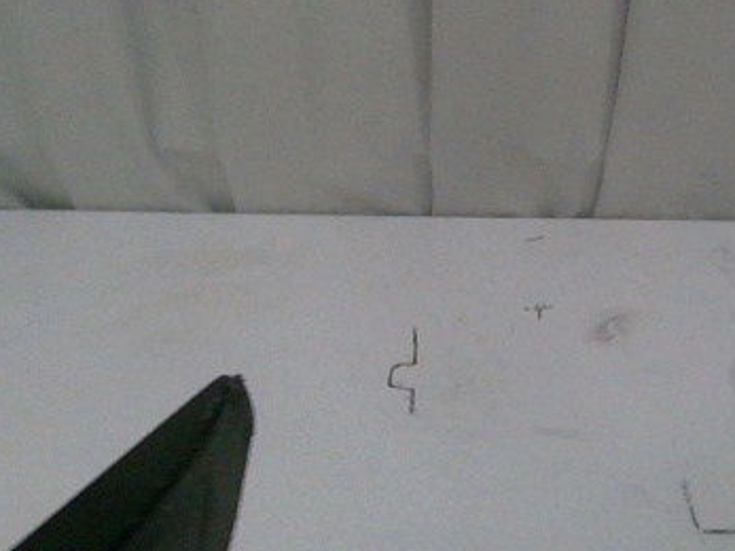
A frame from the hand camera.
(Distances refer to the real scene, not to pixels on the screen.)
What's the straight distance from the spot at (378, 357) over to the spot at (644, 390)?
Roughly 0.156m.
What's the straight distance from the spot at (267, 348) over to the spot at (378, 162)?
Roughly 0.158m.
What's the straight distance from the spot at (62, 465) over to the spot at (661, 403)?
Roughly 0.316m.
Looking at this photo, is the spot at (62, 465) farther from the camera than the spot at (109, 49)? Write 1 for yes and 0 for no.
0
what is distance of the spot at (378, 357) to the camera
Depth: 0.509m.
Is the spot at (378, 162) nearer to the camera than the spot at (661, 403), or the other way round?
The spot at (661, 403) is closer to the camera.
